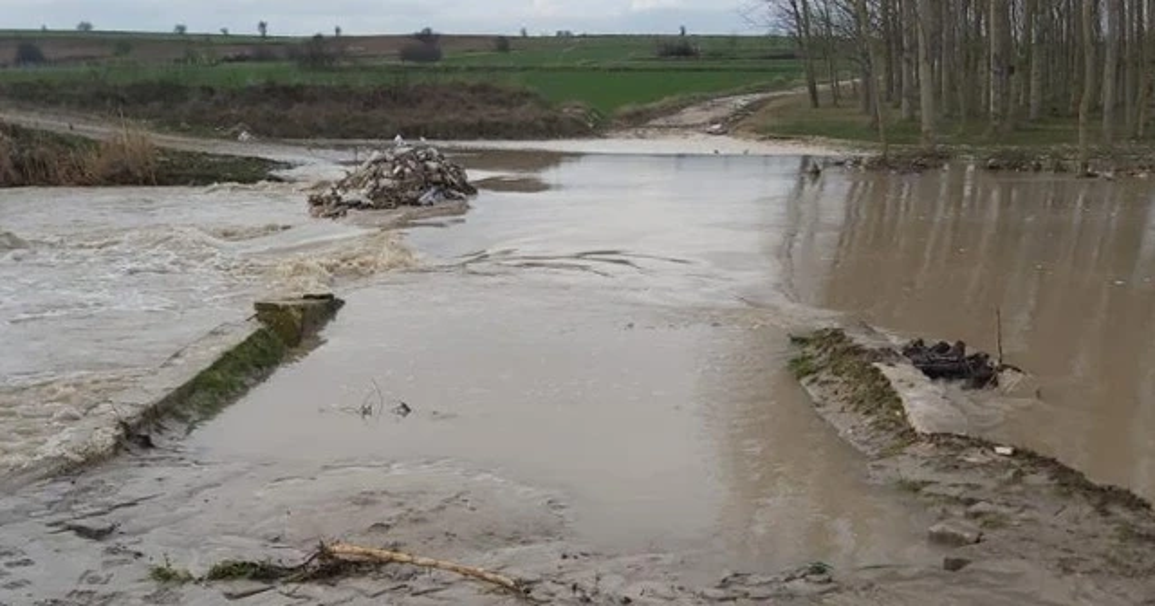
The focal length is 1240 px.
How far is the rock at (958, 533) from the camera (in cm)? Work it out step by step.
Endpoints: (927, 529), (981, 537)
Real size ≈ 27.5 cm
Size in the image = sqrt((981 - 927)^2 + (537 - 529)^2) = 55 px
Distance = focal length * real size / size in the image = 1240 * 27.5 / 55 = 620.0 cm
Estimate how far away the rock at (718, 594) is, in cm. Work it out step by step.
Endpoints: (702, 592), (736, 600)
Real size ≈ 16.1 cm
Size in the image = sqrt((736 - 702)^2 + (600 - 592)^2) = 35 px
Distance = focal length * real size / size in the image = 1240 * 16.1 / 35 = 570.4 cm
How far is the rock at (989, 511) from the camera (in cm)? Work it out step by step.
Endpoints: (965, 512), (1013, 509)
Real size ≈ 25.0 cm
Size in the image = sqrt((1013 - 965)^2 + (512 - 509)^2) = 48 px
Distance = focal length * real size / size in the image = 1240 * 25.0 / 48 = 645.8 cm
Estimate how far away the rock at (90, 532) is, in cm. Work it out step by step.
Endpoints: (62, 528), (117, 530)
Real size ≈ 29.5 cm
Size in the image = sqrt((117 - 62)^2 + (530 - 528)^2) = 55 px
Distance = focal length * real size / size in the image = 1240 * 29.5 / 55 = 665.1 cm
